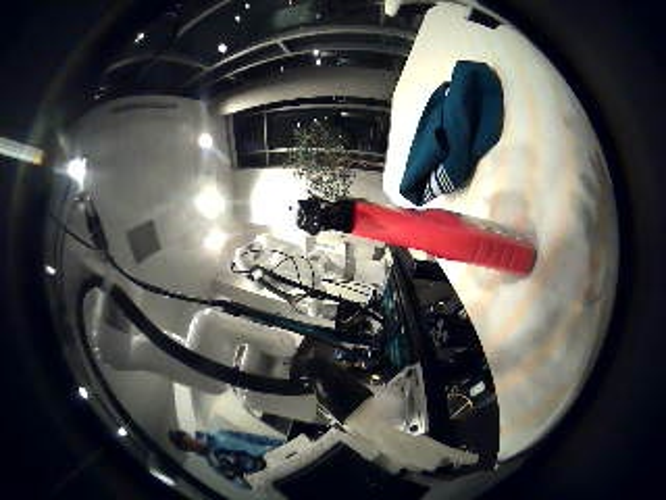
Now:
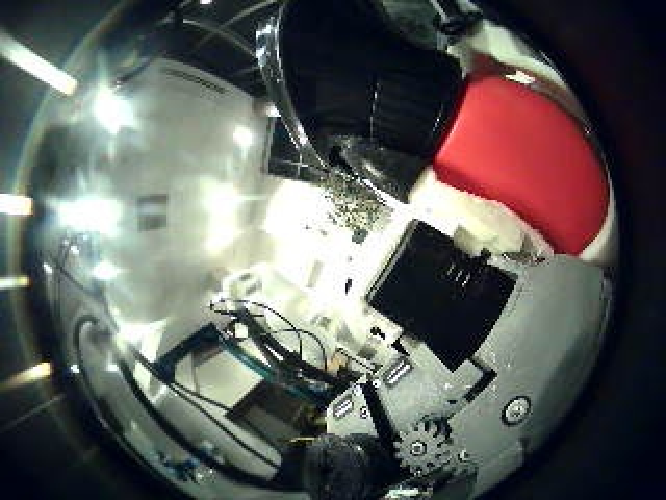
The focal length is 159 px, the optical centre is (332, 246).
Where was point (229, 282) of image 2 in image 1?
[239, 252]
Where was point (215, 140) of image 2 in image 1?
[180, 156]
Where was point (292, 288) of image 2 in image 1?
[285, 243]
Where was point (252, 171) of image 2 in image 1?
[224, 171]
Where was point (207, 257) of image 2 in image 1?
[206, 264]
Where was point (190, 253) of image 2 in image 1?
[190, 265]
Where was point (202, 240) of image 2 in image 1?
[198, 250]
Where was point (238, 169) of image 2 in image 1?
[210, 173]
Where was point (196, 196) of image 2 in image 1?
[180, 211]
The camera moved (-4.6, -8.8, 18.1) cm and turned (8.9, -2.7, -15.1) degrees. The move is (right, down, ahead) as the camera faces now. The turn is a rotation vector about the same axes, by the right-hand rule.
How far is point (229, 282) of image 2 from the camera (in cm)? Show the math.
Same point in image 1: (239, 252)
Lens distortion: too large to triangulate
Depth by eye: about 45.0 cm
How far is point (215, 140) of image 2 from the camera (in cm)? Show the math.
Same point in image 1: (180, 156)
Lens distortion: too large to triangulate
Depth by eye: about 188.9 cm
